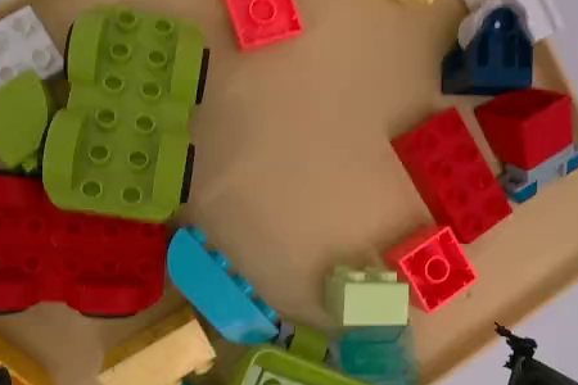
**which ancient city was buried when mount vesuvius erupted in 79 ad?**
pompeii

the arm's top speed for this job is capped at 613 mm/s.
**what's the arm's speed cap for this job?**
the arm's speed is capped at 613 mm/s.

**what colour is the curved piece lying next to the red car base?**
the curved piece is blue.

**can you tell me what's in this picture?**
it's a top-down view of chunky toy building bricks and wheeled bases in various colours, scattered around a tan surface with a raised edge.

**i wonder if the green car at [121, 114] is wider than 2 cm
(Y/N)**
Y

